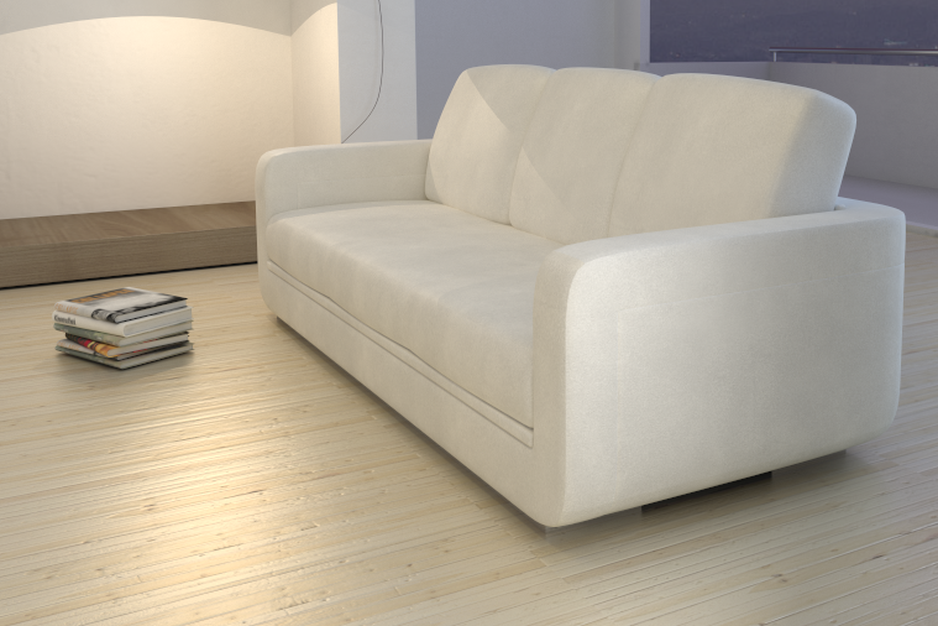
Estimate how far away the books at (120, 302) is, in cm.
328.5
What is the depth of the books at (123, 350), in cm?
328.0
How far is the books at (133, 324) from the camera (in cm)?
328.5
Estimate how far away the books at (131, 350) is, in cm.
329.9
